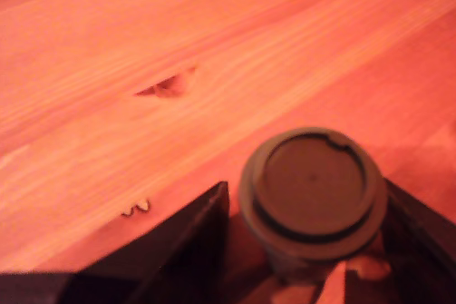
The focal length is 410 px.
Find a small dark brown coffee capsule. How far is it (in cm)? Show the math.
Location: (313, 191)
Edges: (277, 136), (348, 257)
Size in pixels = sqrt((348 - 277)^2 + (257 - 136)^2) = 140 px
True size ≈ 3.5 cm
Distance from the camera = focal length * true size / size in pixels = 410 * 3.5 / 140 = 10.2 cm
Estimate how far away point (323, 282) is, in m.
0.121
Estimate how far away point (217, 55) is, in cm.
18.8
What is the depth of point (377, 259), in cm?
12.7
